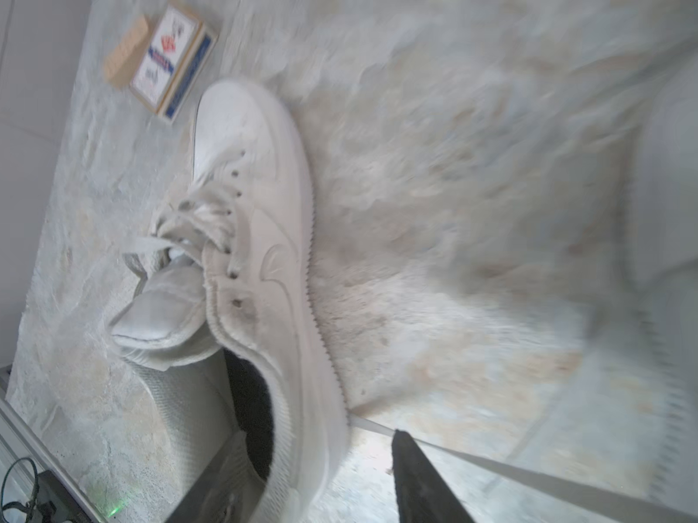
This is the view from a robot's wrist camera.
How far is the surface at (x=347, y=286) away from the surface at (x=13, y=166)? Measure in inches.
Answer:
20.2 inches
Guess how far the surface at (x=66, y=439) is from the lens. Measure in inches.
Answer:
12.5 inches
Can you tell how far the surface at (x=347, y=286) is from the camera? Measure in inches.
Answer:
8.7 inches
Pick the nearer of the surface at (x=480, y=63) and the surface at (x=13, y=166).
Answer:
The surface at (x=480, y=63)
